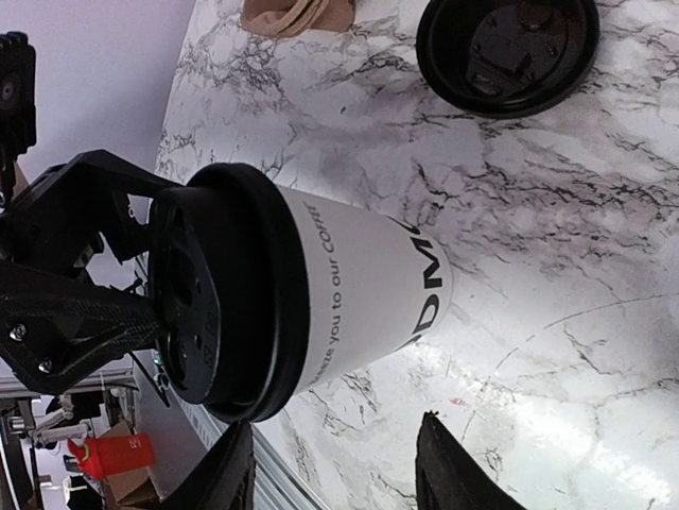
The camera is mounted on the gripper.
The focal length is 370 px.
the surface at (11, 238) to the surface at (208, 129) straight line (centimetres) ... 31
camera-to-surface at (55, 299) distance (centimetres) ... 10
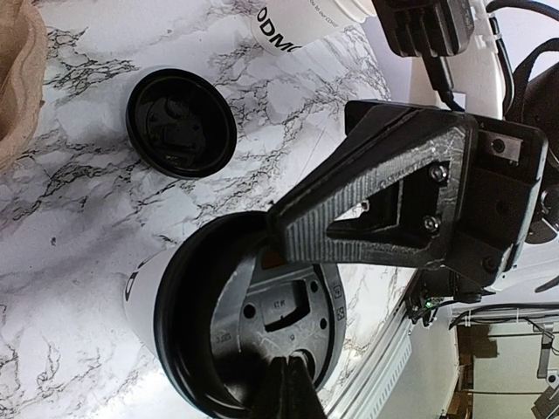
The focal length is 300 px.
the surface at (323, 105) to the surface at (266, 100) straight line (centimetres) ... 11
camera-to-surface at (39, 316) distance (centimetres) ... 12
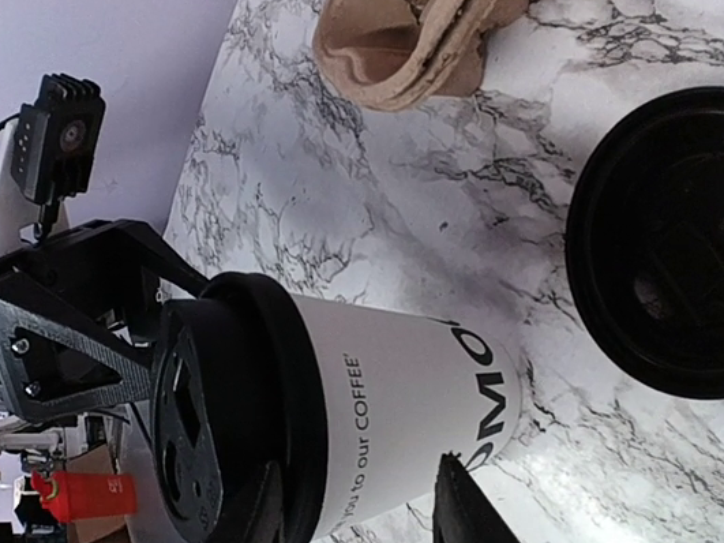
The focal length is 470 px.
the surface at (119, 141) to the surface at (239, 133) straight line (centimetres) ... 24
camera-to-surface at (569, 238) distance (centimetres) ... 14
